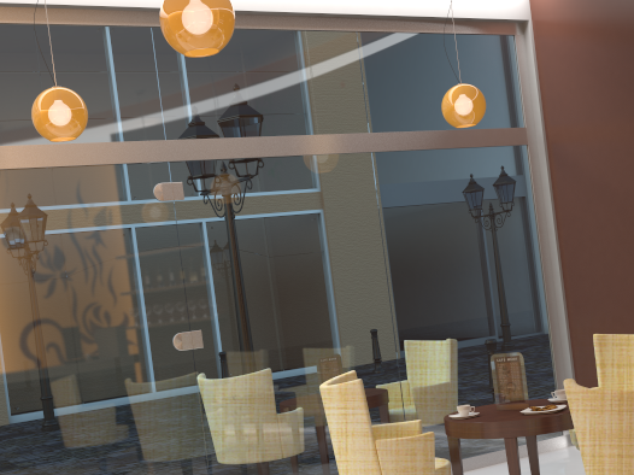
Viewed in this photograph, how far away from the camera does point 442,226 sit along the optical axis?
27.2 feet

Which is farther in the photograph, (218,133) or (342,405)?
(218,133)

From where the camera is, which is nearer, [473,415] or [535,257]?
[473,415]

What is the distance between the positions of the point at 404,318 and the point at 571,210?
68.1 inches

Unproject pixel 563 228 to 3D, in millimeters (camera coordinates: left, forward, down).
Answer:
(-2002, 8718, -70)

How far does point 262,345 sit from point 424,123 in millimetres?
2227

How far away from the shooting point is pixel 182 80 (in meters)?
7.29

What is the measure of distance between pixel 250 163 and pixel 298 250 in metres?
0.70

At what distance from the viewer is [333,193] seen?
7.81m

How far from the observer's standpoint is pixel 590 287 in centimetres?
851

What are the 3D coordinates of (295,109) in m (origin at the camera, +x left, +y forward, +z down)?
(0.15, 7.73, -0.91)

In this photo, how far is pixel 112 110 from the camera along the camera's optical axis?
7013mm

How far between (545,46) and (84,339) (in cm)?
445

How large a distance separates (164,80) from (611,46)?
3.38 meters

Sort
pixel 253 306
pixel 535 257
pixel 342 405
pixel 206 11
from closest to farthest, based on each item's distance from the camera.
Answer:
pixel 206 11 → pixel 342 405 → pixel 253 306 → pixel 535 257

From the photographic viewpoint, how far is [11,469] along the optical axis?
640 centimetres

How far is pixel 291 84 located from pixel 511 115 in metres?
2.05

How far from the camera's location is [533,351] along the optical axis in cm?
863

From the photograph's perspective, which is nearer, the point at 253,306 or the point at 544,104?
the point at 253,306

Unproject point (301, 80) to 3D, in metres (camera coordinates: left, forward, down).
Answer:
(0.11, 7.78, -1.12)

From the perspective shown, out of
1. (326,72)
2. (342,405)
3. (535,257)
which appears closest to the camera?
(342,405)

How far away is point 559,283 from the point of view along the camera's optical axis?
8753 millimetres

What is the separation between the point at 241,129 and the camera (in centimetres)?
748
